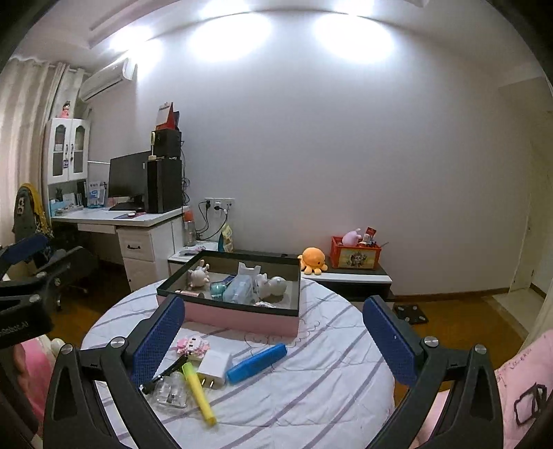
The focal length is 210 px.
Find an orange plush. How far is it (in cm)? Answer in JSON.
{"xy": [311, 258], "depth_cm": 126.8}
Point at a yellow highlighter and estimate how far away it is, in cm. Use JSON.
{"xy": [199, 394], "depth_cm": 19.9}
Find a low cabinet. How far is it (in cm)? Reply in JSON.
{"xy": [353, 276], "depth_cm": 122.4}
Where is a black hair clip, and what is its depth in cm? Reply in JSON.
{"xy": [165, 374], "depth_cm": 22.0}
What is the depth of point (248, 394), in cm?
22.6
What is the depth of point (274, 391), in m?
0.232
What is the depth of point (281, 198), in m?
1.475
